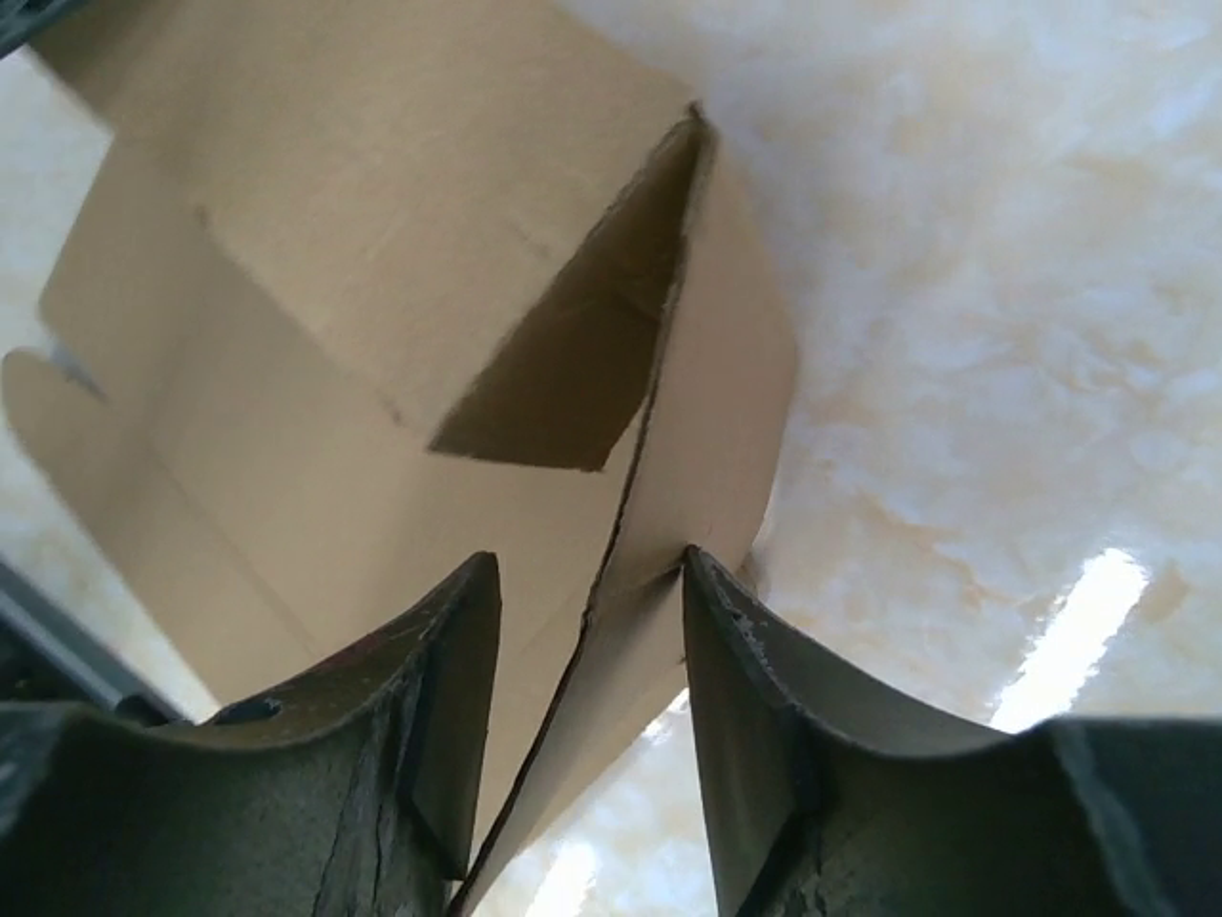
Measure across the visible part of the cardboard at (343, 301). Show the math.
True span ≈ 15.2 cm
Edge pixels: (45, 43), (673, 587)
Span in pixels = sqrt((673 - 45)^2 + (587 - 43)^2) = 831 px
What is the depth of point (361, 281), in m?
0.110
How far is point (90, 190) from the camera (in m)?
0.382
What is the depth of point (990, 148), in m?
0.240
